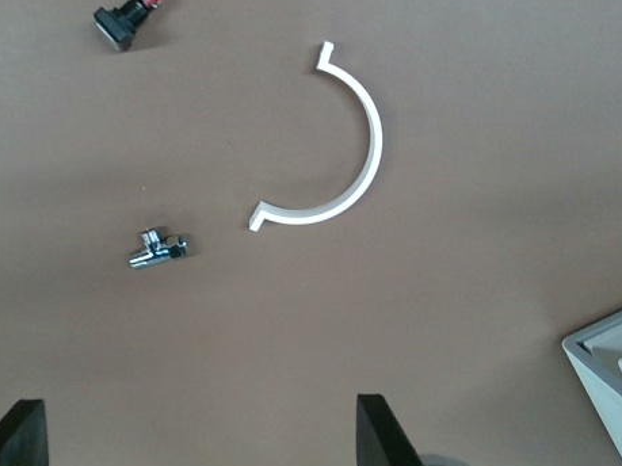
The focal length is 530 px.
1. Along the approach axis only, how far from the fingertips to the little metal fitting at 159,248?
374 mm.
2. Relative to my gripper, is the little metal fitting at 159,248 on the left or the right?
Left.
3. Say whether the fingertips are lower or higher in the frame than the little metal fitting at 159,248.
Lower.
